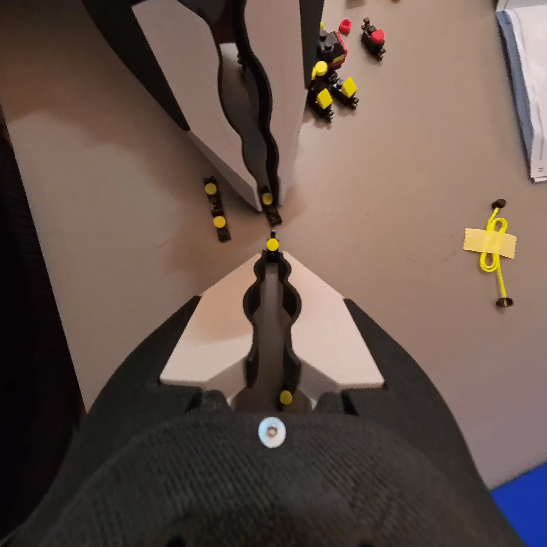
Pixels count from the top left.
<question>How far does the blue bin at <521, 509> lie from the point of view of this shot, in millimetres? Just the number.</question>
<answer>128</answer>
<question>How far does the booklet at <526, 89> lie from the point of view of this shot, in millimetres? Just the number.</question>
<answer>161</answer>
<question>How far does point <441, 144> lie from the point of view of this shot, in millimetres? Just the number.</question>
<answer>166</answer>
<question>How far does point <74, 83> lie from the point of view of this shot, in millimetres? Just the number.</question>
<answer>173</answer>
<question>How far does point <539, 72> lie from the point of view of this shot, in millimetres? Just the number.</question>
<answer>161</answer>
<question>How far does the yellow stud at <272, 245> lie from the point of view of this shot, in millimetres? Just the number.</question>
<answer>150</answer>
